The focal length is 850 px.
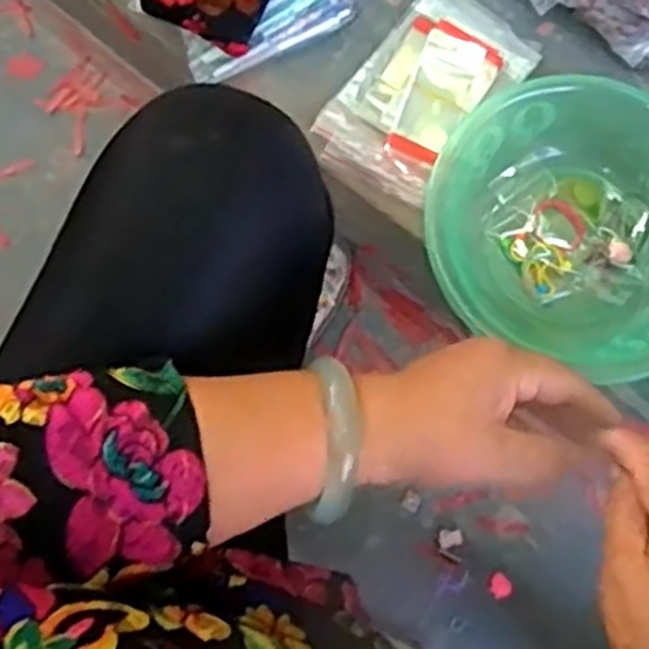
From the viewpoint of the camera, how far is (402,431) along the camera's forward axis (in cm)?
39.9

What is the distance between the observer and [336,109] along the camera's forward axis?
2.353ft

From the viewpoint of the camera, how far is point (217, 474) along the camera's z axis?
0.391 meters

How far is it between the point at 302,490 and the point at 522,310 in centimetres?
33.3

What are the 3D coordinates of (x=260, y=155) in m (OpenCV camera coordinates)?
(-0.033, -0.088, 0.433)

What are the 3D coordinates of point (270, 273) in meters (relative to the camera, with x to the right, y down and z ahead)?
(-0.029, -0.030, 0.476)

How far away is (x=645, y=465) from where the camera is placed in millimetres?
378

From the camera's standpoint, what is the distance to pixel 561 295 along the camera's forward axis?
68.1cm

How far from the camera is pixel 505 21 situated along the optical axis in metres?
0.730

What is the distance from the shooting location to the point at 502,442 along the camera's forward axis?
39.5 centimetres

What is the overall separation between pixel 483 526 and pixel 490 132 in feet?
1.262

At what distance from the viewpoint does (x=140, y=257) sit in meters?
0.422

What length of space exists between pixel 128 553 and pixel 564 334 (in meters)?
0.413

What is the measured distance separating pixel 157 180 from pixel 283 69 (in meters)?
0.344

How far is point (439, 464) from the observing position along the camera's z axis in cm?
39.7

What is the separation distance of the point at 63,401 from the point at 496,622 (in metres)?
0.573

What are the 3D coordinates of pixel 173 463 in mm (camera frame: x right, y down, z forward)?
(-63, 56, 378)

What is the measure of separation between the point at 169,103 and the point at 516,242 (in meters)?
0.348
